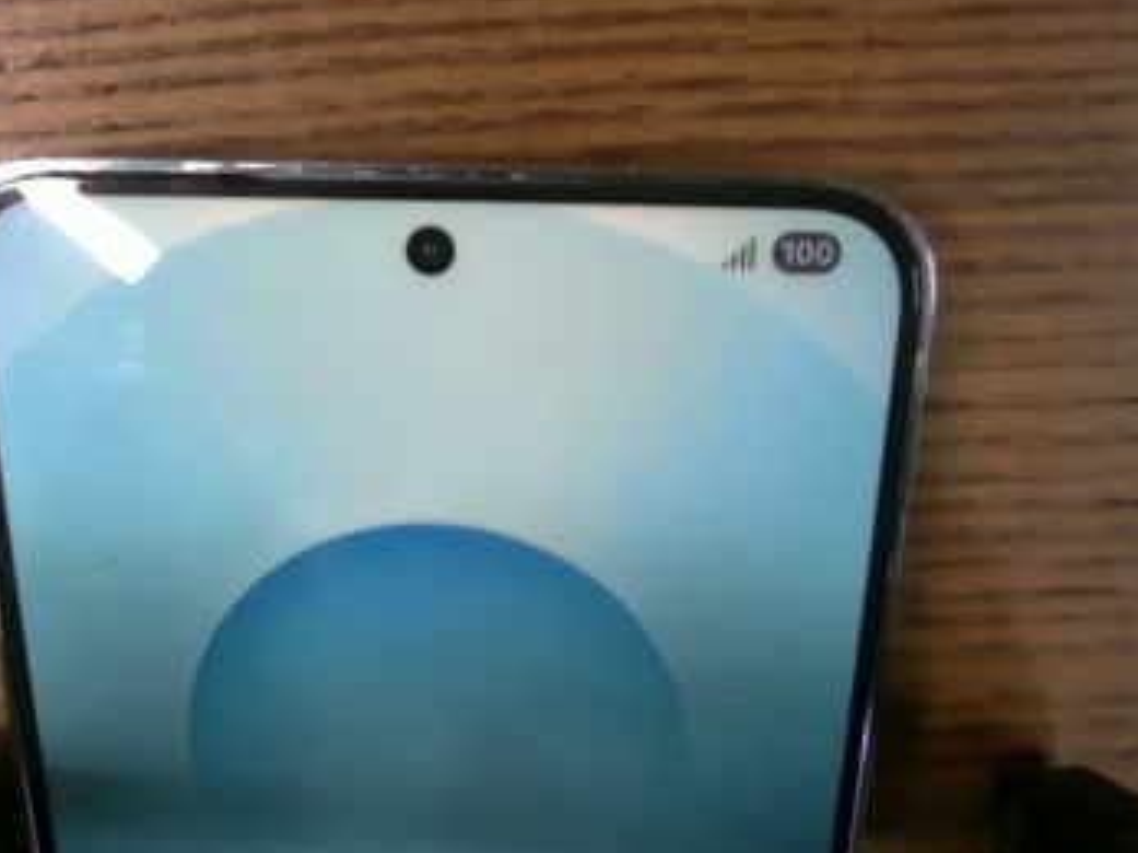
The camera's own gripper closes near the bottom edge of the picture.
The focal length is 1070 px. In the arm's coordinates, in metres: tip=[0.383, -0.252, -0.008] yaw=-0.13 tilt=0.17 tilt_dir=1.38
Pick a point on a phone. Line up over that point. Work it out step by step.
Phone: pixel (441, 598)
Going straight down, the gripper lands at: (529, 813)
Gap right in the image ≈ -0.007 m
Gap up in the image ≈ 0.023 m
Image right, in the arm's axes = (cos(yaw), sin(yaw)) = (cos(-0.13), sin(-0.13)) = (0.992, -0.130)
Image up, in the arm's axes = (-sin(yaw), cos(yaw)) = (0.130, 0.992)
Move = gap right × image right + gap up × image up = -0.007 × (0.992, -0.130) + 0.023 × (0.130, 0.992) = (-0.004, 0.024) m
Target = tip + move = (0.383, -0.252) + (-0.004, 0.024) = (0.379, -0.228) m
Distance to move = √((-0.004)² + 0.024²) = 0.024 m
Already lined up (within 0.02 m)? 0.024 ≥ 0.02, so no
